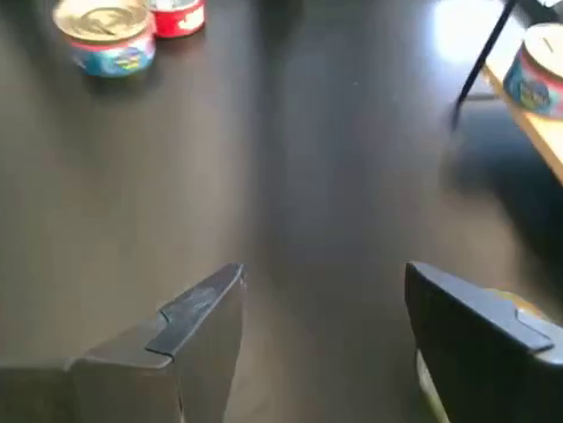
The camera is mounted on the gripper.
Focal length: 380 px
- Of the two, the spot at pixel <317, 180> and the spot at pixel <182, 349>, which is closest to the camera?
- the spot at pixel <182, 349>
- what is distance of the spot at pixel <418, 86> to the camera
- 16.5 in
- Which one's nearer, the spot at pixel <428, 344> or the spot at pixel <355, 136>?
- the spot at pixel <428, 344>
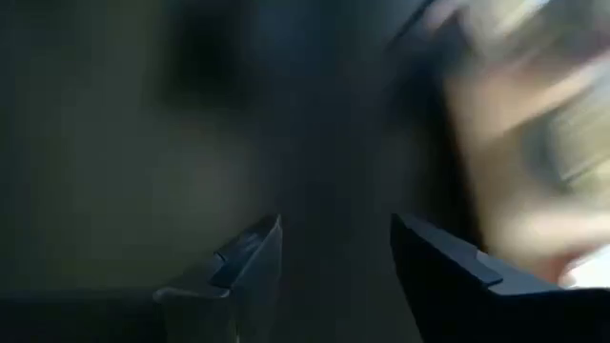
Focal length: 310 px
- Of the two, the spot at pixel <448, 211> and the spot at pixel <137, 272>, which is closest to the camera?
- the spot at pixel <137, 272>
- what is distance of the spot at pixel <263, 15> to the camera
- 12.1 in
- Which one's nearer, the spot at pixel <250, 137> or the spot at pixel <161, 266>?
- the spot at pixel <161, 266>
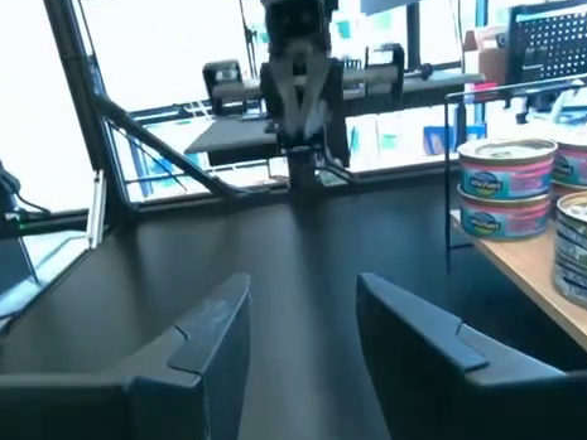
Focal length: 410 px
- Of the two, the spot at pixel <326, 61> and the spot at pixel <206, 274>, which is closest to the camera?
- the spot at pixel <326, 61>
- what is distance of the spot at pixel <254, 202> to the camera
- 30.4 in
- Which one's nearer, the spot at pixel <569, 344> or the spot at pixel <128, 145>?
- the spot at pixel <569, 344>
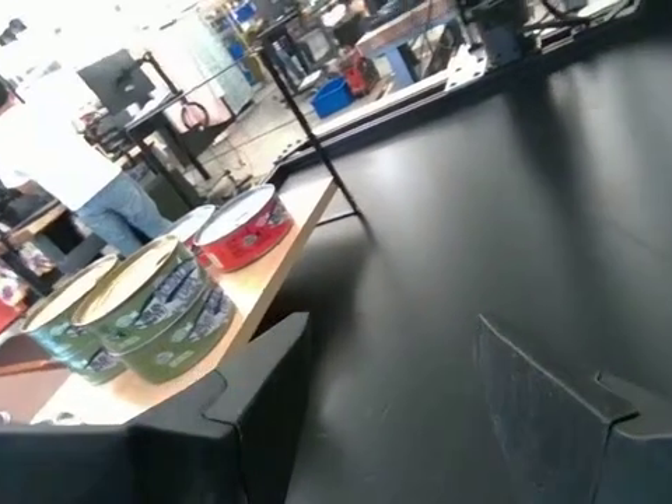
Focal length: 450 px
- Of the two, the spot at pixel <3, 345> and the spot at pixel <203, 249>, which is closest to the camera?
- the spot at pixel <203, 249>
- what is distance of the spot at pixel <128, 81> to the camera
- 152.5 in
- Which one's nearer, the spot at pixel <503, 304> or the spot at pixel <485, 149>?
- the spot at pixel <503, 304>
